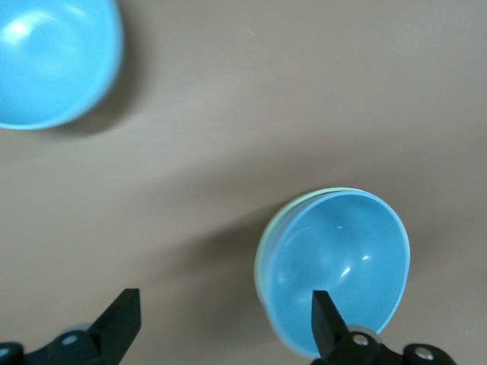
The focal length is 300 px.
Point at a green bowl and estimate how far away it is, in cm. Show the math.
Location: (264, 252)
Edge pixels: (259, 296), (407, 238)
Size in the image = sqrt((407 - 259)**2 + (296 - 238)**2) = 159 px
Actual size ~ 13.5 cm
Depth = focal length * actual size / size in the image = 300 * 13.5 / 159 = 25.5 cm
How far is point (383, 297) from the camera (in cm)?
26.6
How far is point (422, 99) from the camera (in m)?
0.287
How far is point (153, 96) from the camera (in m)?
0.259
